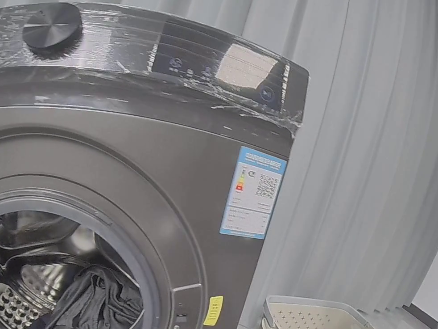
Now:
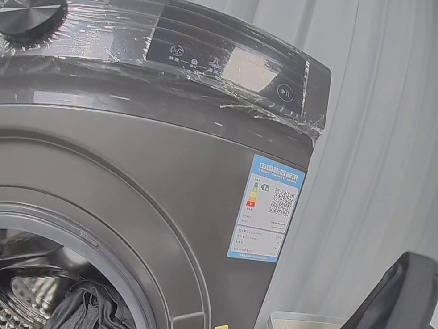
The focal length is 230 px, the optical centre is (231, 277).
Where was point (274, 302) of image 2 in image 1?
[271, 289]
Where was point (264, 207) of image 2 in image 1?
[251, 190]
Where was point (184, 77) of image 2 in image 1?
[182, 84]
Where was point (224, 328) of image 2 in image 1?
[219, 298]
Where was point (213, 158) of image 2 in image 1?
[206, 150]
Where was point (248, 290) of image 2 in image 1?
[240, 264]
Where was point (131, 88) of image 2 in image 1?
[138, 93]
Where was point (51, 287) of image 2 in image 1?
[58, 276]
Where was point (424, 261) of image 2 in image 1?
moved
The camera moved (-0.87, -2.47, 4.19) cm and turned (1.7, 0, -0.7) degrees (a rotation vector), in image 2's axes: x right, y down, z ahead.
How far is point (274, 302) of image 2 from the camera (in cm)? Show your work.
Match in image 1: (271, 289)
Lens distortion: small
Without the rotation = (271, 289) rotated by (-1.7, 0, 0.7) degrees = (271, 296)
Disparity in y = 296 - 302 = -6 px, too small to triangulate
Estimated depth ~ 105.8 cm
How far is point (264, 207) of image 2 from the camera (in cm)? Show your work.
Match in image 1: (251, 190)
Lens distortion: small
Without the rotation = (251, 190) rotated by (-1.7, 0, 0.7) degrees = (252, 198)
Disparity in x = 252 - 264 = -12 px
Pixels from centre = 252 - 231 = 21 px
Depth = (focal length * move right - pixels from centre * move ahead) / disparity = (230 * (-0.87) - 21 * 4.19) / (-12) = (-200.1 - 87.99) / (-12) = -288.09 / (-12) = 24.0 cm
